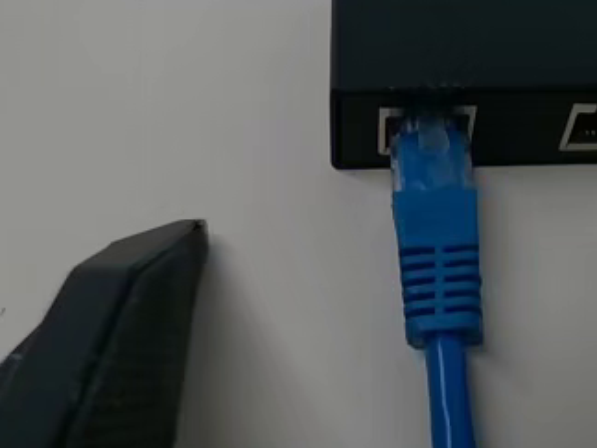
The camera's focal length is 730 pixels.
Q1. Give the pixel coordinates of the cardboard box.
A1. No cardboard box in view, so I can't say.

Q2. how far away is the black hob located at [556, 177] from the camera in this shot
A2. No black hob in view, so I can't say.

